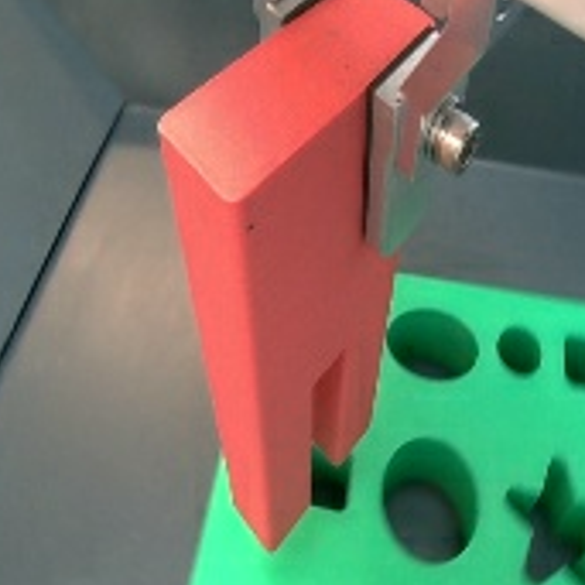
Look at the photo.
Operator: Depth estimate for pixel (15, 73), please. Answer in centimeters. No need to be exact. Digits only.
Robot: 46
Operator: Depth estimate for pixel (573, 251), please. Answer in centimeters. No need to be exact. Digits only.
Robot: 40
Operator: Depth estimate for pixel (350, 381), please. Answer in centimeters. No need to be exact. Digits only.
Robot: 19
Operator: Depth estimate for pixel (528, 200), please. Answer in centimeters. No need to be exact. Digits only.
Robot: 43
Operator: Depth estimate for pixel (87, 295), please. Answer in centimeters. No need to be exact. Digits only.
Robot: 43
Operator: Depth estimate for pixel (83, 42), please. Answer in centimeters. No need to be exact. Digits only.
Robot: 51
